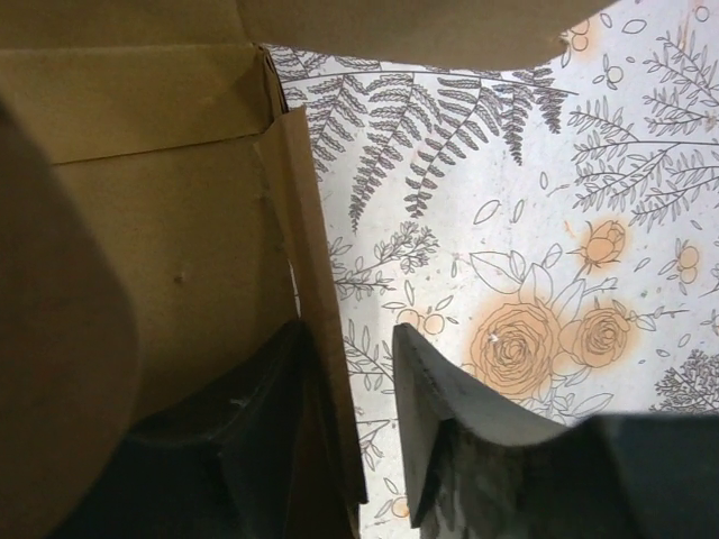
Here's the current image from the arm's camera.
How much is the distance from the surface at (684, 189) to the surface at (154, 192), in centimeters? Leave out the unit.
20.5
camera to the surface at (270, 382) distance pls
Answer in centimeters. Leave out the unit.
9.7
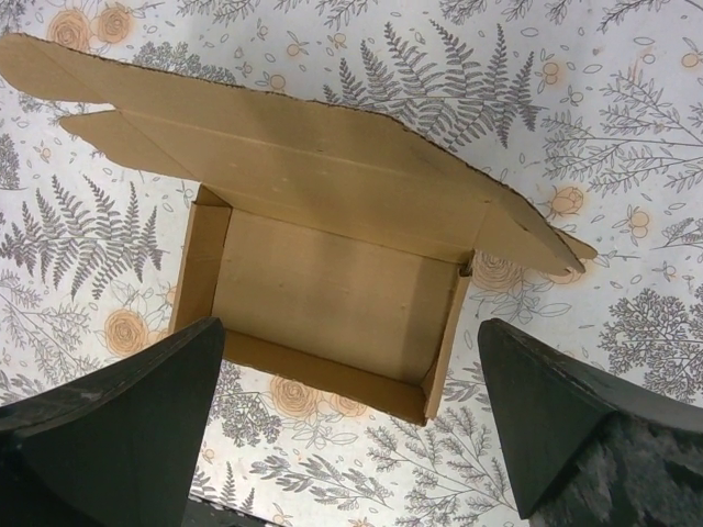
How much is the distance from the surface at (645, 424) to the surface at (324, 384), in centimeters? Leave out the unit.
24.7
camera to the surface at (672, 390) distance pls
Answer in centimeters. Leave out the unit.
29.7
